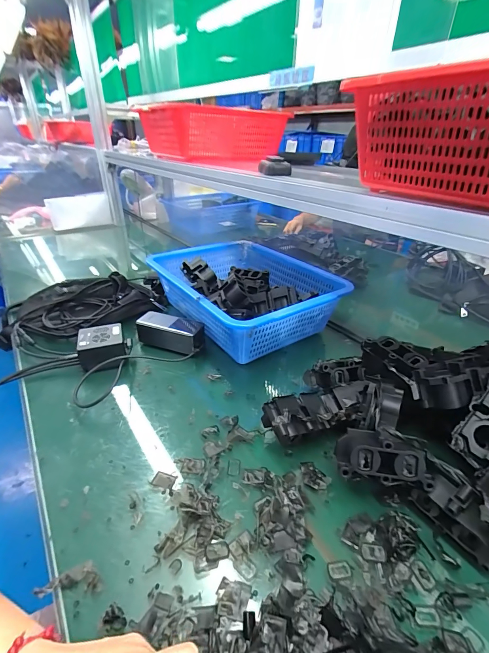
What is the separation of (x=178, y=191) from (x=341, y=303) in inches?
47.02

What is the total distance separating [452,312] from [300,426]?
63.9cm

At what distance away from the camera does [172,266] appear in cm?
80.8

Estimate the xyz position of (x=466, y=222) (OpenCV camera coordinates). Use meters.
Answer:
(0.246, -0.115, 0.350)

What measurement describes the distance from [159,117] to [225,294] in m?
0.61

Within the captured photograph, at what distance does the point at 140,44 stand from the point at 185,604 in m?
2.02

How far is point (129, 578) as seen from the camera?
30.5cm

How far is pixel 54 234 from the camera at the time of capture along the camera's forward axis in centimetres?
147.8

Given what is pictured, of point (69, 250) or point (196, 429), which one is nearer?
point (196, 429)

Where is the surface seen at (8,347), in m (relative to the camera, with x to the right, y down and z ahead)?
(-0.529, 0.047, 0.706)

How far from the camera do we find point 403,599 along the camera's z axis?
0.967ft

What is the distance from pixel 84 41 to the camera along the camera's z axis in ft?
4.14

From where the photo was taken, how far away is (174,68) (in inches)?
45.90

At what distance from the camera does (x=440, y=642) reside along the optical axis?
0.27 meters

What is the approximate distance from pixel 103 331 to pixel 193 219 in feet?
3.81

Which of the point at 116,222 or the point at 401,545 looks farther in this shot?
the point at 116,222

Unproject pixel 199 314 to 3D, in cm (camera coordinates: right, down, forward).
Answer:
(-9.2, -2.5, 64.6)

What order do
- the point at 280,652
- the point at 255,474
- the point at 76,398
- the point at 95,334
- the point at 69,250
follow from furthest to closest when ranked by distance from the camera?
the point at 69,250 → the point at 95,334 → the point at 76,398 → the point at 255,474 → the point at 280,652

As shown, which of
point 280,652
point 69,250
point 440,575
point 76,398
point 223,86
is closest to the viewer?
point 280,652

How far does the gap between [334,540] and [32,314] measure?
28.90 inches

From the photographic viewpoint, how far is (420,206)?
1.243 ft

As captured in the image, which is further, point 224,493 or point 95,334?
point 95,334

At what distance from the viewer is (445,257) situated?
0.95 m
